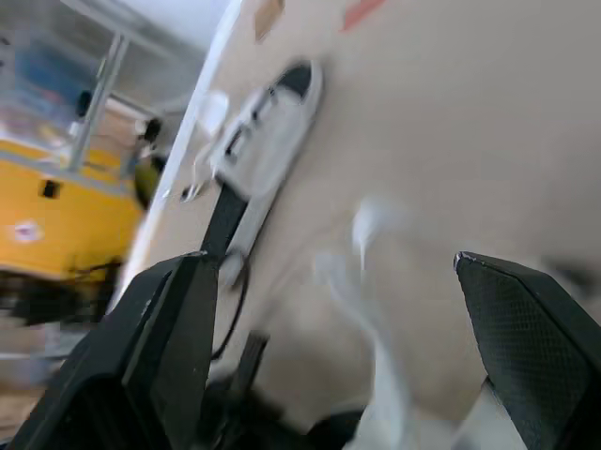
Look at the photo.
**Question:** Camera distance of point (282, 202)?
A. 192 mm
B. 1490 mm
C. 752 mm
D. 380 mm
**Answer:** D

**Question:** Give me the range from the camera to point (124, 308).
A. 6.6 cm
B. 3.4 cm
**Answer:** A

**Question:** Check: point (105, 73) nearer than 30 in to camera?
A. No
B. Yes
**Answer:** A

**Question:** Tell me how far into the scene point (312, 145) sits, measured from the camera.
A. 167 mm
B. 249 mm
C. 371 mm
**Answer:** C

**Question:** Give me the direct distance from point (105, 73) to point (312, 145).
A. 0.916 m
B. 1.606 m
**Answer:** A

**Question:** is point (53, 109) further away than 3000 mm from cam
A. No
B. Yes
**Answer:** A

